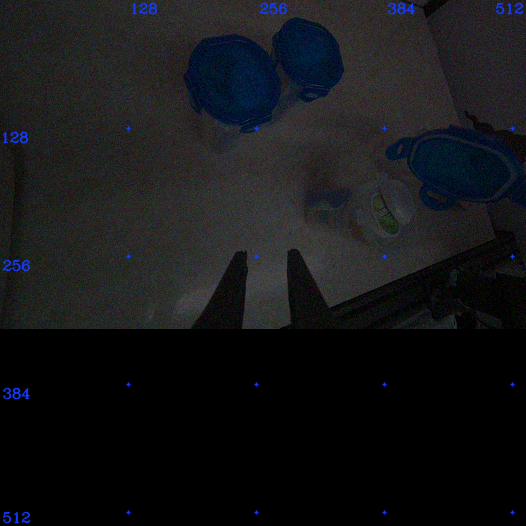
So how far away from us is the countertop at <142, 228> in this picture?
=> 24.0 cm
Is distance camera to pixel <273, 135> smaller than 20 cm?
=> no
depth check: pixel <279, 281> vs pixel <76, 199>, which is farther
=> pixel <279, 281>
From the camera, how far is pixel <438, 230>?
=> 42.7 cm
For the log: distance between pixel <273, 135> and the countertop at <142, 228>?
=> 23.4 cm
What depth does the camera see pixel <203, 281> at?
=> 25.2 cm
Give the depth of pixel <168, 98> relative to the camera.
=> 28.2 cm
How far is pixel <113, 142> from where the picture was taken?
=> 24.7 cm
